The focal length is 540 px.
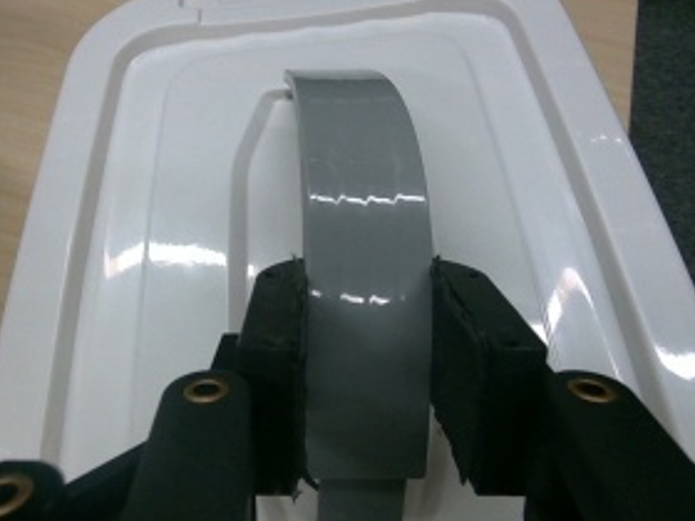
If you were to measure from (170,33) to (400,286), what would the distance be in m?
0.202

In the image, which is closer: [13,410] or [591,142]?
[13,410]

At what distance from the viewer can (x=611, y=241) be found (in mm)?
190

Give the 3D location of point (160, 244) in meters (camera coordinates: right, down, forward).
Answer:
(-0.074, -0.006, 0.208)

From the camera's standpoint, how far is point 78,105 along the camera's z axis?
0.226 m

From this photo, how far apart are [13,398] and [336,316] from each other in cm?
13.6

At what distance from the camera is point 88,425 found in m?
0.179

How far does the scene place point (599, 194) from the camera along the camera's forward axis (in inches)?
7.80

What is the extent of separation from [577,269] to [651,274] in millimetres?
23

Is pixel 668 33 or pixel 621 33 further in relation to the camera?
pixel 668 33

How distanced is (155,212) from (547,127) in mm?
162

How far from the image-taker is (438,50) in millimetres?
243

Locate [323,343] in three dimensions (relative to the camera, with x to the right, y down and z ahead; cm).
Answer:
(-0.5, 1.5, 10.0)

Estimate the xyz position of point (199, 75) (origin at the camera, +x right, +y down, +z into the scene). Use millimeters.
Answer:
(-67, -84, 242)

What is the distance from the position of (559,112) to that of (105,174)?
7.31 inches

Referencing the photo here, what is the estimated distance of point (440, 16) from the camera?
251 millimetres

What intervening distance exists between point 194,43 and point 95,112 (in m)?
0.059

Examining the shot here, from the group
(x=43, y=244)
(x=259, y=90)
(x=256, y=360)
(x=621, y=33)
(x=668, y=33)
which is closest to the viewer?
(x=256, y=360)

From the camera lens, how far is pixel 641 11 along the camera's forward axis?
1.235 metres

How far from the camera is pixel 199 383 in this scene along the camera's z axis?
0.230ft

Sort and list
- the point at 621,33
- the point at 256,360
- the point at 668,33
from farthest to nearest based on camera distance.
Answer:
1. the point at 668,33
2. the point at 621,33
3. the point at 256,360

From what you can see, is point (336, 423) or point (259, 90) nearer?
point (336, 423)

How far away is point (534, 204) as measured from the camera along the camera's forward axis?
0.208 meters
